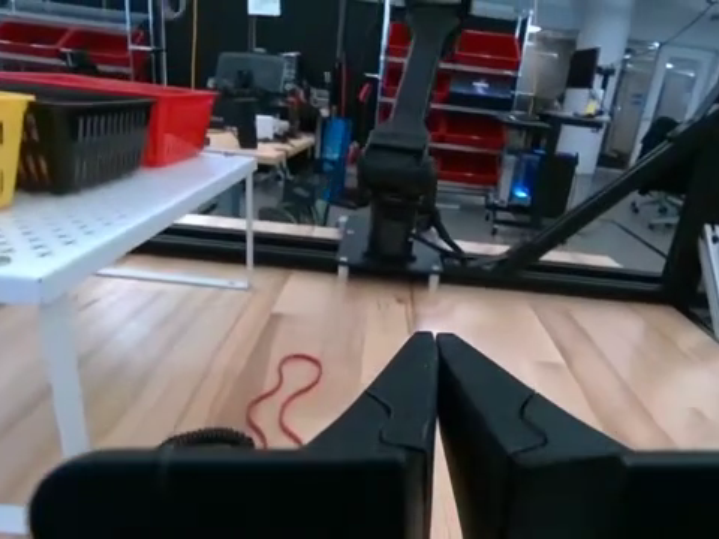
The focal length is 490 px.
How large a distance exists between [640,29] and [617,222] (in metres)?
1.524

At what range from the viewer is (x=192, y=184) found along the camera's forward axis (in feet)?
1.171

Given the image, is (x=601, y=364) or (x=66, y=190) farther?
(x=601, y=364)

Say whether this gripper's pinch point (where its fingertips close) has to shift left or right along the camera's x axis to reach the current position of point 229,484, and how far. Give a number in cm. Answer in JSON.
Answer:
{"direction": "left", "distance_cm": 2.7}

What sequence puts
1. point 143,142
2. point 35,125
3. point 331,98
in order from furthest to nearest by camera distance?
point 331,98
point 143,142
point 35,125

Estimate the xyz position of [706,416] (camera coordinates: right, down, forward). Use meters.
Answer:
(0.276, 0.118, 0.363)

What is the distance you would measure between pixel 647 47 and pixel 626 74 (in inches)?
9.42

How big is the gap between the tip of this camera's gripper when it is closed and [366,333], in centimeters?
34.6

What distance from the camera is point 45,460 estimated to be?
286mm

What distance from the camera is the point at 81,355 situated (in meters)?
0.387

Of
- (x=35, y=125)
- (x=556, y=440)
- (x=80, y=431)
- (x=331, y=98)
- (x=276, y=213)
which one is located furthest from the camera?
(x=331, y=98)

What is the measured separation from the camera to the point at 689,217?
1.773ft

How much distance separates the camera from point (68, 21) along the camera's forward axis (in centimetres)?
378.8

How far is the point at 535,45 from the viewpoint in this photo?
3.729m

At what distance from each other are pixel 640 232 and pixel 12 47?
4784 mm

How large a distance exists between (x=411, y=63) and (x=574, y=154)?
3.145 metres

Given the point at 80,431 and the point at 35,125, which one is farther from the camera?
the point at 35,125

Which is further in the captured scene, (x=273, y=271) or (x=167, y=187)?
(x=273, y=271)

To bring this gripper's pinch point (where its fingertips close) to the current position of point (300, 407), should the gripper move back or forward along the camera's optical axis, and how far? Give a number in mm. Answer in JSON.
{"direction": "forward", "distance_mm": 236}

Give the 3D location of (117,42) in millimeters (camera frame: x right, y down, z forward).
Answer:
(-1861, -1754, 3874)

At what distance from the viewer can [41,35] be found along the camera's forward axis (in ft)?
12.598

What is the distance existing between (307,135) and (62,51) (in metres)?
2.502

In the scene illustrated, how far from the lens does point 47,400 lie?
0.335 m

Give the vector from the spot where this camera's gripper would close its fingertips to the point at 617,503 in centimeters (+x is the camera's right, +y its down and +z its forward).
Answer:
(0.2, -0.2, -7.4)

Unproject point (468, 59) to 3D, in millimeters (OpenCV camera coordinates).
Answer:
(814, -1570, 3571)

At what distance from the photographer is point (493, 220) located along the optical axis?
341.6 centimetres

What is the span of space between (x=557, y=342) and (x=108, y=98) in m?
0.431
